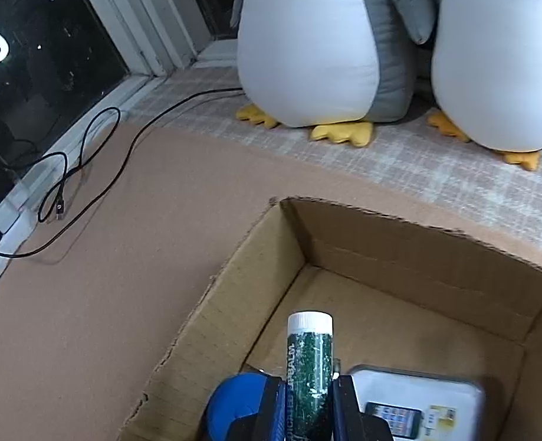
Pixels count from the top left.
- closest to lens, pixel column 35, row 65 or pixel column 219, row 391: pixel column 219, row 391
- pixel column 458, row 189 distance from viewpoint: 26 cm
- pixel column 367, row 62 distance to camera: 28 cm
